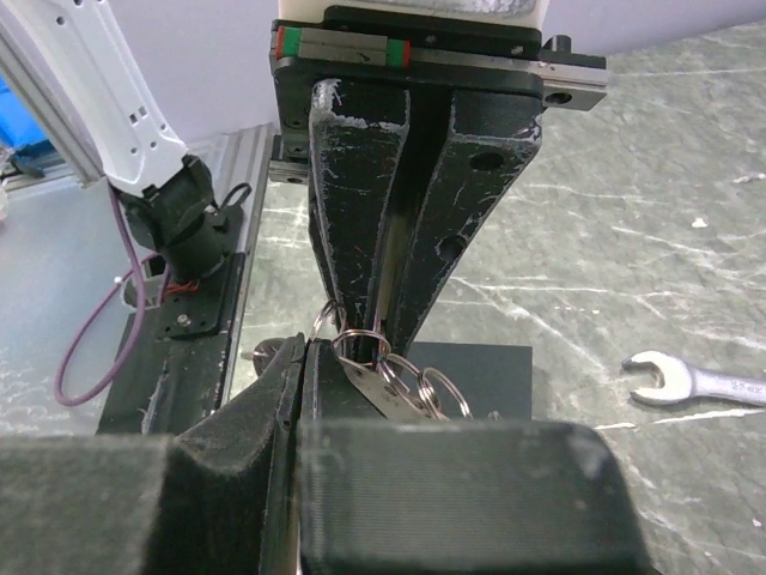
[request] Euclidean distance, fingertips → the wrench? I need it in cm.
[reply] 33.9
